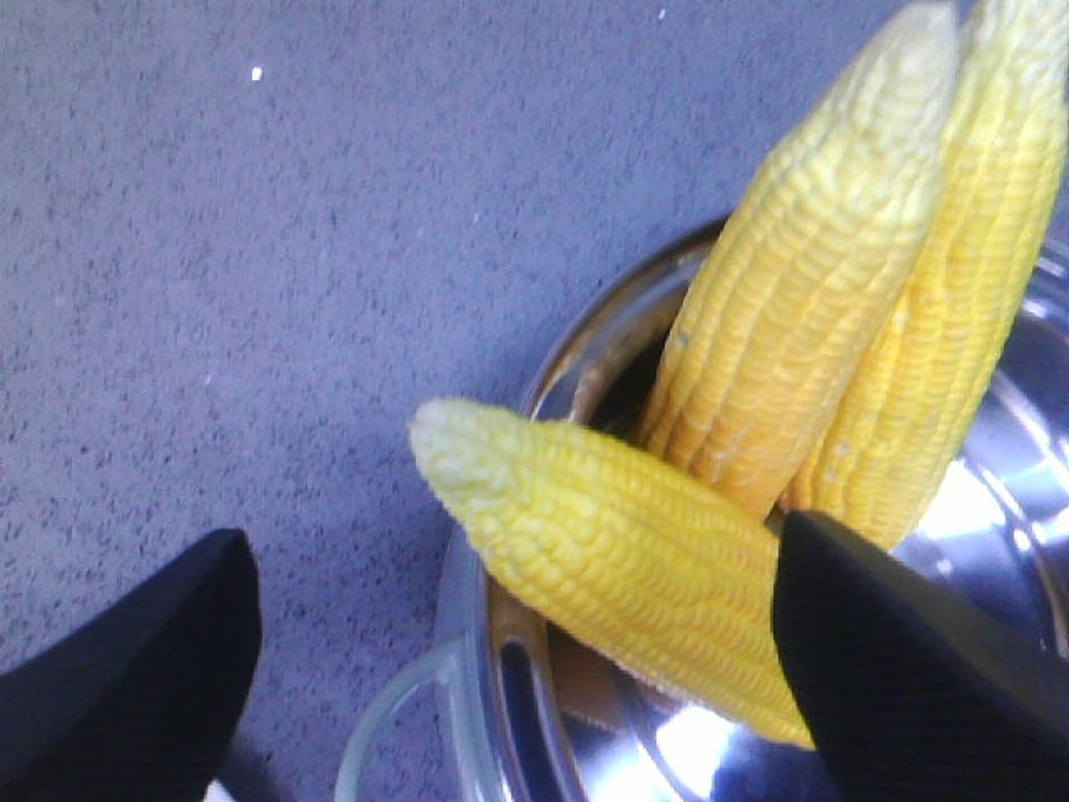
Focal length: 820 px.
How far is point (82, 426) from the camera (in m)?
0.33
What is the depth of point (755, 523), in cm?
21.4
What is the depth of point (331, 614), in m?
0.32
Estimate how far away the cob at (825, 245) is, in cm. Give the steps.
True size ≈ 4.0 cm
Opposite edges: (743, 200), (901, 286)
Size in pixels = √((901 − 743)² + (286 − 200)²) = 180 px
Depth = focal length × true size ÷ size in pixels = 820 × 4.0 ÷ 180 = 18.2 cm
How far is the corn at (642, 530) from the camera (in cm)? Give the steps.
True size ≈ 4.4 cm
Opposite edges: (576, 639), (678, 472)
Size in pixels = √((678 − 576)² + (639 − 472)²) = 196 px
Depth = focal length × true size ÷ size in pixels = 820 × 4.4 ÷ 196 = 18.4 cm
